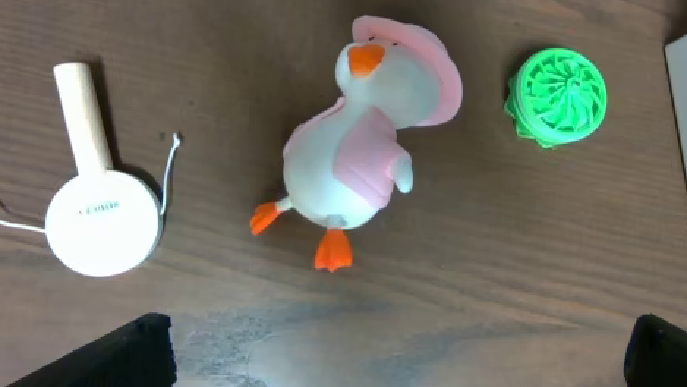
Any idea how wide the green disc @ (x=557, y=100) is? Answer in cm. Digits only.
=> 5.2
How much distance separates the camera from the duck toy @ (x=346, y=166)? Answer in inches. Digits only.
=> 8.1
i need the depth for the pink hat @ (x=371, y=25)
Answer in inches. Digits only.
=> 8.9
